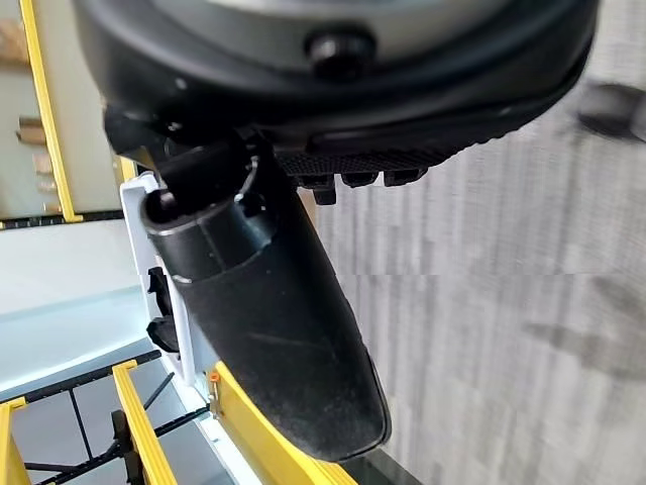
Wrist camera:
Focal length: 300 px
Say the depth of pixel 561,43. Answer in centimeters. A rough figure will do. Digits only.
5
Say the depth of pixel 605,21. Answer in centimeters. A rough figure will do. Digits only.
41
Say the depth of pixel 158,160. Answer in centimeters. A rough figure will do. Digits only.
6
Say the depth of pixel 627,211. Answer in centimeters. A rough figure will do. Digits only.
45
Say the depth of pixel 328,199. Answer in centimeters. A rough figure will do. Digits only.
14
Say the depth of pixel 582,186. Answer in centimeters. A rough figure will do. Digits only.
48
